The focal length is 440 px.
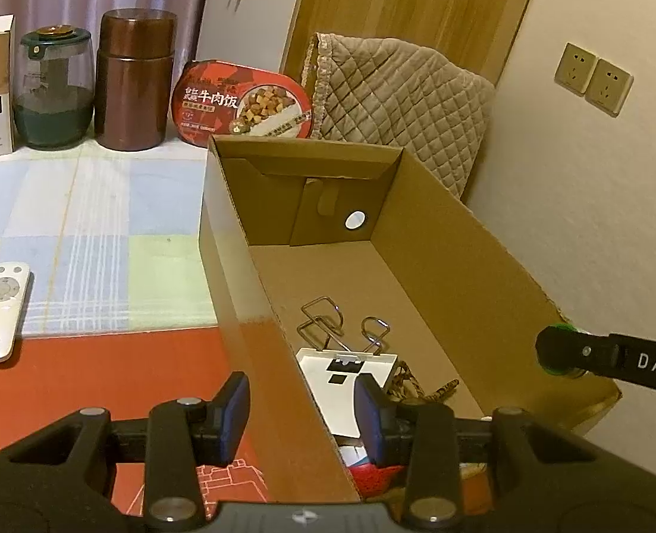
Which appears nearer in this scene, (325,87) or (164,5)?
(325,87)

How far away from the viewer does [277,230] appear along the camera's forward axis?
475 millimetres

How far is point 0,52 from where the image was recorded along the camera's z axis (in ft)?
1.313

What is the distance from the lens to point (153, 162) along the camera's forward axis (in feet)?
1.865

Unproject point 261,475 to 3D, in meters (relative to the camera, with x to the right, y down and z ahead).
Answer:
(-0.045, 0.145, 0.284)

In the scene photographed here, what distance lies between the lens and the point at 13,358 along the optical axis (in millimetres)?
290

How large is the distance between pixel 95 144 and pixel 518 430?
2.117 feet

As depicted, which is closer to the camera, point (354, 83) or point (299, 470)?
point (299, 470)

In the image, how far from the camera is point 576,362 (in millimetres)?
200

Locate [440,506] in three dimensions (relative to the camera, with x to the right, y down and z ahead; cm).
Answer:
(1.8, 3.7, 6.1)

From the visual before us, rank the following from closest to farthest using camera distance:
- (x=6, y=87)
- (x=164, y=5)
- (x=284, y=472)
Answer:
(x=284, y=472) < (x=6, y=87) < (x=164, y=5)

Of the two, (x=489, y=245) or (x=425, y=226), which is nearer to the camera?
(x=489, y=245)

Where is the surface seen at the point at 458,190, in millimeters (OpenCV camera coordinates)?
(285, -166, 931)

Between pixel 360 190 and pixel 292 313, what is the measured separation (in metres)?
0.160

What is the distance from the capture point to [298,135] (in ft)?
2.044

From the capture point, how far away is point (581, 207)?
30.02 inches

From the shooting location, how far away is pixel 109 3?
109.8cm

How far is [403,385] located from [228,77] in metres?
0.480

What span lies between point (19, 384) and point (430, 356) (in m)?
0.369

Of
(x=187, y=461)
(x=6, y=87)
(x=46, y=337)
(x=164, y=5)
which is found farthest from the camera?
(x=164, y=5)

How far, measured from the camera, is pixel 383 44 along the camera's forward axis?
27.72 inches

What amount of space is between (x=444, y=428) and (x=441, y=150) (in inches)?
33.26

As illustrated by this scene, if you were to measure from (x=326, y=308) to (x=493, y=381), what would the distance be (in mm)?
176
